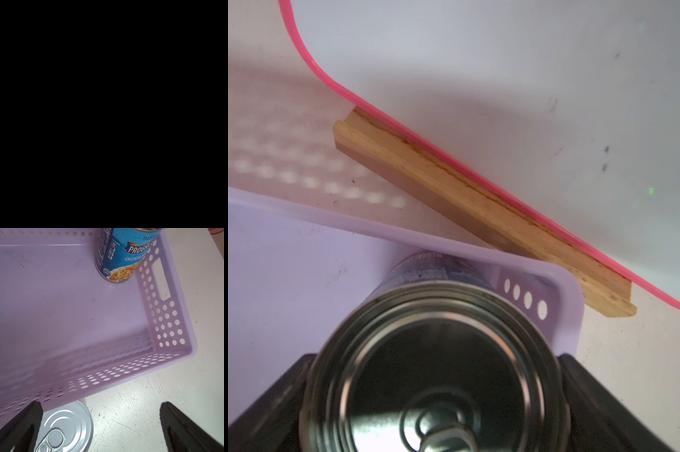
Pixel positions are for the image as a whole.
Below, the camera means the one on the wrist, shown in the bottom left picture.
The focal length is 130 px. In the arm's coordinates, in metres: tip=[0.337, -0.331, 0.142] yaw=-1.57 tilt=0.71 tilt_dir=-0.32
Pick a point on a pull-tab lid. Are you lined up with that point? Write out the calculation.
Pull-tab lid: at (65, 426)
Spot straight below the gripper: (89, 395)
Offset right in the picture: about -0.023 m
Offset up in the picture: about -0.036 m
Picture right, in the arm's axes = (cos(yaw), sin(yaw)) = (cos(-1.57), sin(-1.57)) = (0.001, -1.000)
Picture up, in the arm's axes = (-sin(yaw), cos(yaw)) = (1.000, 0.001)
Move = offset right * picture right + offset up * picture up = -0.023 * (0.001, -1.000) + (-0.036) * (1.000, 0.001) = (-0.036, 0.023) m
New position = tip + move = (0.337, -0.331) + (-0.036, 0.023) = (0.301, -0.308) m
Length of the move = sqrt((-0.036)^2 + 0.023^2) = 0.043 m
Lined up (within 0.02 m)? 0.043 >= 0.02, so no
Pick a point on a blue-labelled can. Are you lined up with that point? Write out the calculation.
Blue-labelled can: at (120, 257)
Spot straight below the gripper: (89, 395)
Offset right in the picture: about 0.047 m
Offset up in the picture: about 0.182 m
Picture right, in the arm's axes = (cos(yaw), sin(yaw)) = (cos(-1.57), sin(-1.57)) = (0.001, -1.000)
Picture up, in the arm's axes = (-sin(yaw), cos(yaw)) = (1.000, 0.001)
Move = offset right * picture right + offset up * picture up = 0.047 * (0.001, -1.000) + 0.182 * (1.000, 0.001) = (0.182, -0.047) m
New position = tip + move = (0.337, -0.331) + (0.182, -0.047) = (0.519, -0.378) m
Length of the move = sqrt(0.182^2 + (-0.047)^2) = 0.188 m
Lined up (within 0.02 m)? 0.188 >= 0.02, so no
